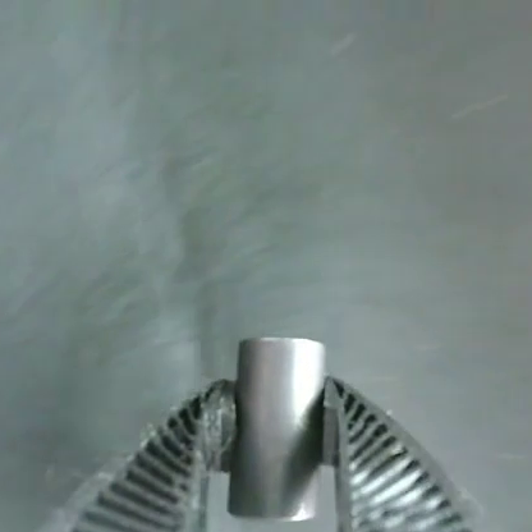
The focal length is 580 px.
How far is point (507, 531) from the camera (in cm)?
23.9
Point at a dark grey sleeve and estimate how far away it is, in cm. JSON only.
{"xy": [273, 422], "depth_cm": 12.3}
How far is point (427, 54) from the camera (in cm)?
30.3
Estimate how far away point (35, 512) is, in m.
0.165
